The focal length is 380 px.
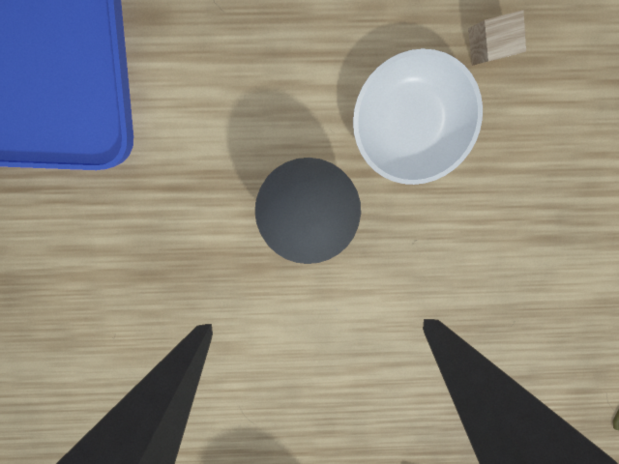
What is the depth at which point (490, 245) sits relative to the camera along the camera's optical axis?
286 millimetres

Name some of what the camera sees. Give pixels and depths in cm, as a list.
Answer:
- bowl [418, 116]: 25.3 cm
- ball [308, 210]: 20.7 cm
- block [497, 38]: 22.3 cm

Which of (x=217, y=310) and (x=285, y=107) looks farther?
(x=217, y=310)

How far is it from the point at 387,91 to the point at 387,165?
48mm

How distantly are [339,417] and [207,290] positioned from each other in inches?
6.39

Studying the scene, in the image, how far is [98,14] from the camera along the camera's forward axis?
0.23 metres

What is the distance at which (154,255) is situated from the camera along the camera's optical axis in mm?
282

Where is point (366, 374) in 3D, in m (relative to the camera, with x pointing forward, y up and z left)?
(0.319, -0.120, -0.048)

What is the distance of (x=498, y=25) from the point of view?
221mm

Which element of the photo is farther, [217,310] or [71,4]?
[217,310]

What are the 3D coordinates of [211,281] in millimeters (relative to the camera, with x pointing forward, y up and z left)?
(289, -38, 75)

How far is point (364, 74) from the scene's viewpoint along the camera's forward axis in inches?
9.76

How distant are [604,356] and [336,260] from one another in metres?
0.25

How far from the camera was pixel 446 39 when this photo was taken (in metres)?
0.24

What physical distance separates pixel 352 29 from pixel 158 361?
0.941ft

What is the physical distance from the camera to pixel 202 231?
27.7 centimetres

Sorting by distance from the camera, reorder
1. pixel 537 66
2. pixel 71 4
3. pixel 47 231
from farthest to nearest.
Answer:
pixel 47 231, pixel 537 66, pixel 71 4

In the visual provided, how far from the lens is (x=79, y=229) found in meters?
0.27
